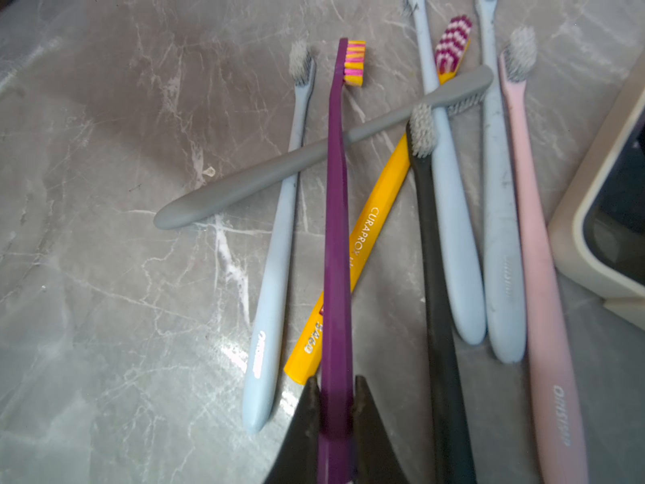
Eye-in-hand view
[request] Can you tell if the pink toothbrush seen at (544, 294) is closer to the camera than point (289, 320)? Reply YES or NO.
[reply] YES.
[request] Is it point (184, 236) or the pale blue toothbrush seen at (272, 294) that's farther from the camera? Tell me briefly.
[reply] Point (184, 236) is the more distant one.
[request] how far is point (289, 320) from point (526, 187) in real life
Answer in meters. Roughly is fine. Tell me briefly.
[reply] Estimated: 0.12 m.
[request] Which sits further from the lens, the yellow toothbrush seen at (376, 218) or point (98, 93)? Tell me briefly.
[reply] Farther: point (98, 93)
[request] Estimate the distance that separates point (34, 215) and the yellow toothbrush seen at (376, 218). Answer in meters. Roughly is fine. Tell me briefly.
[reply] Best guess: 0.23 m.
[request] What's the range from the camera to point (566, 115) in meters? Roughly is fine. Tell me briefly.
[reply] Close to 0.12 m.
